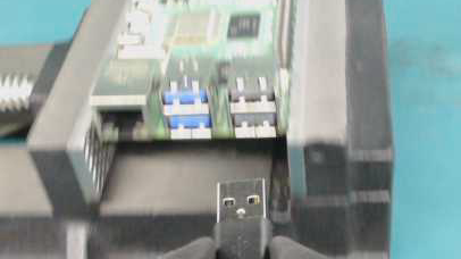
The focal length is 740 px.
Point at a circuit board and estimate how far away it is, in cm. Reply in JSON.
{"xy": [198, 69], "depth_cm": 20.2}
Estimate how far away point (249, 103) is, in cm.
19.6
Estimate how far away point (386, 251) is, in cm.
22.4
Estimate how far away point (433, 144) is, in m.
0.274
